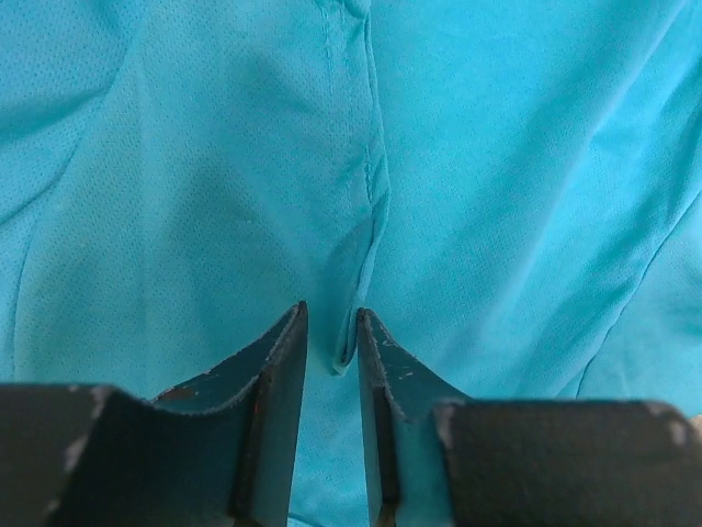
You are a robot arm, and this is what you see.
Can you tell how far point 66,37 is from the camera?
It's roughly 131 mm from the lens.

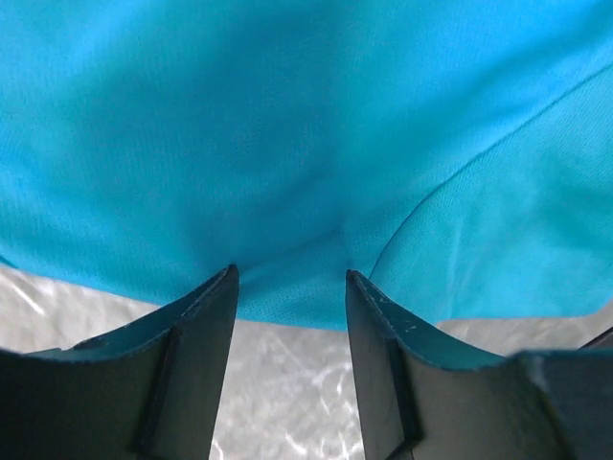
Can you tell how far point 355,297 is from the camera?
It's roughly 122 mm from the lens.

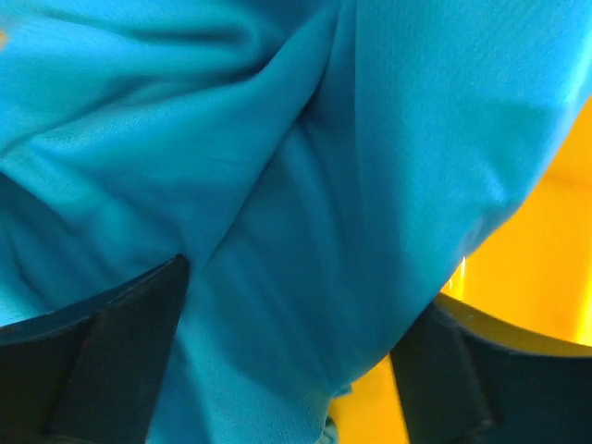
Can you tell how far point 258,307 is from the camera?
It's roughly 140 mm from the lens.

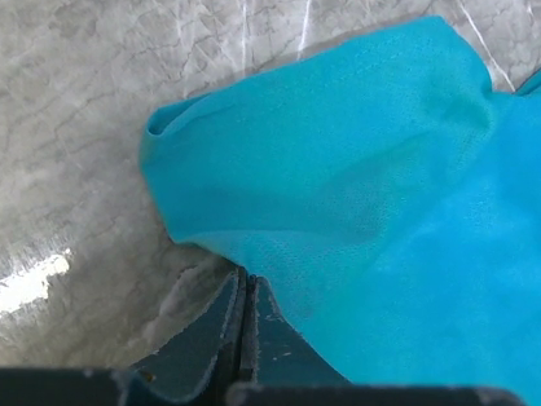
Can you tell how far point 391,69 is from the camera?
It's roughly 218 mm from the lens.

